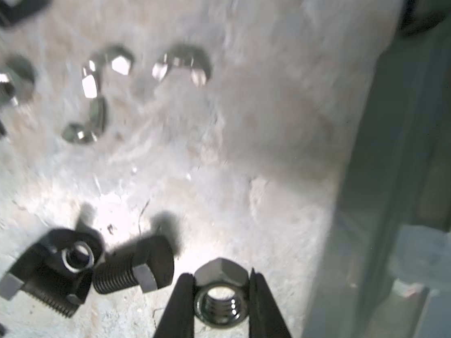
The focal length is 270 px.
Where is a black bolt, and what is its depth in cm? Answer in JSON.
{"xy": [145, 266], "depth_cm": 12.9}
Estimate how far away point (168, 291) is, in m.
0.155
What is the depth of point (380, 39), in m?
0.134
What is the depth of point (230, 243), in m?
0.151
